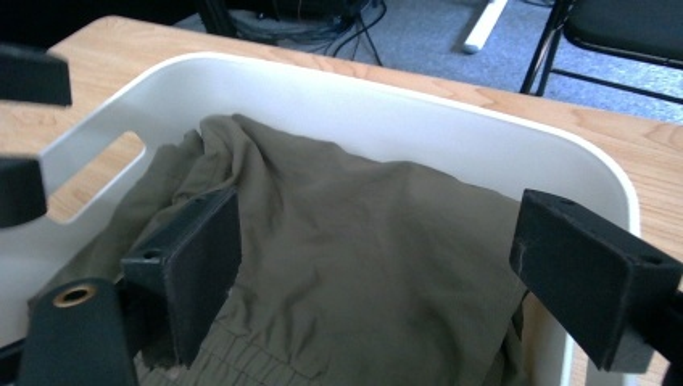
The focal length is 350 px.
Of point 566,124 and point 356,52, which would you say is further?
point 356,52

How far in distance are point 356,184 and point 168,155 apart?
0.122 metres

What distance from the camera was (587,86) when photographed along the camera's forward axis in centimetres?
114.2

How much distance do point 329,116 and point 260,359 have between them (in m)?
0.142

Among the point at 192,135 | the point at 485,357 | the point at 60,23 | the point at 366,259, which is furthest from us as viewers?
the point at 60,23

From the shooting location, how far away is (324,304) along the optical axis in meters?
0.195

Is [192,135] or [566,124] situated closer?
[192,135]

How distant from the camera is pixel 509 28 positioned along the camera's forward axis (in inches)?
56.18

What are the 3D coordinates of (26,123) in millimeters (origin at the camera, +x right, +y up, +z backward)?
(-342, 76, -378)

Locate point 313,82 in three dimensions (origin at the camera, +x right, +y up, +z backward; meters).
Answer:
(-0.017, 0.066, -0.210)

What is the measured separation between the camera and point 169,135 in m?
0.252

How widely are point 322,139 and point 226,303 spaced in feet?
0.387

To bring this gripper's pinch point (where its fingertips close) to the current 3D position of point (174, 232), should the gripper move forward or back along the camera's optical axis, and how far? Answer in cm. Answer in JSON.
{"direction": "back", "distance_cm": 4.3}

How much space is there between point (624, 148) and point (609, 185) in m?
0.164

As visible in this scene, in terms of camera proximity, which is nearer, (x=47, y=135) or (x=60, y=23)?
(x=47, y=135)

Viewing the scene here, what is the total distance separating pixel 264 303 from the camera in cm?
18.9

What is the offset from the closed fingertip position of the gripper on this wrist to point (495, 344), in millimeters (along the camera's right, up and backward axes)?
(51, -53, -23)

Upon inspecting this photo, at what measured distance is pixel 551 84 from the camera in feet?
3.828

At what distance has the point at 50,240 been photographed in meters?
0.204

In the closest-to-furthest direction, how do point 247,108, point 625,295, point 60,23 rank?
point 625,295
point 247,108
point 60,23

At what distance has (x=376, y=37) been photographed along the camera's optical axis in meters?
1.502

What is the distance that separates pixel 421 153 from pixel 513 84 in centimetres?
121.3

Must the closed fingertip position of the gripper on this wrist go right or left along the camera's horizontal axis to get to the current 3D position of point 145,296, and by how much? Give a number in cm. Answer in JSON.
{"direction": "left", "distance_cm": 4.4}

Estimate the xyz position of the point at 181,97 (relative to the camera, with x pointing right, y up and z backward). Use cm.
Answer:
(-11.4, 6.8, -24.9)

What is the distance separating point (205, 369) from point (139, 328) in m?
0.126

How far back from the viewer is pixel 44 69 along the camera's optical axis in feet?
0.512

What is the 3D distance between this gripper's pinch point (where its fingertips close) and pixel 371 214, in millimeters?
101
